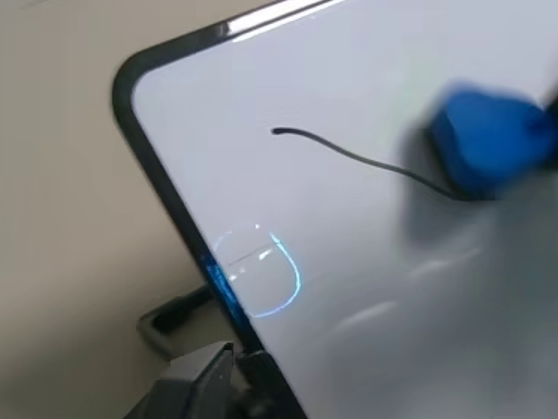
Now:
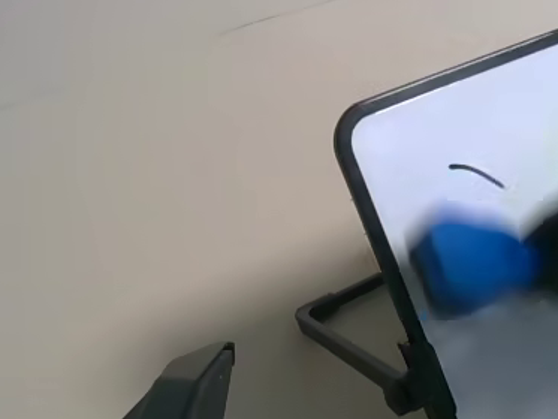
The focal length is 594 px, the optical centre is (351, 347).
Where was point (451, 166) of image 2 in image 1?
[275, 131]
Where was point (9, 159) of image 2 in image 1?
out of view
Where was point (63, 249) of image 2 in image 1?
out of view
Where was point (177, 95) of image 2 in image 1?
out of view
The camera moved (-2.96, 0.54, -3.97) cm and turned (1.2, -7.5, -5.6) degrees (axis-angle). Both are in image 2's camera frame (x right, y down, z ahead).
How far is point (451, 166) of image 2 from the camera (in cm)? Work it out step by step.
In image 1: (275, 131)
Lens distortion: small
Without the rotation = (275, 131) rotated by (-1.2, 7.5, 5.6) degrees = (374, 144)
Shift in x = 374 - 451 = -77 px
Pixels from centre = 374 - 351 = 23 px
Depth = (focal length * move right - pixels from centre * move ahead) / shift = (594 * (-2.96) - 23 * (-3.97)) / (-77) = (-1758.24 - (-91.31)) / (-77) = -1666.93 / (-77) = 21.6 cm
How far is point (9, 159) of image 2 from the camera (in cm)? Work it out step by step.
In image 1: out of view, so can't triangulate
Estimated depth ≈ 36.8 cm
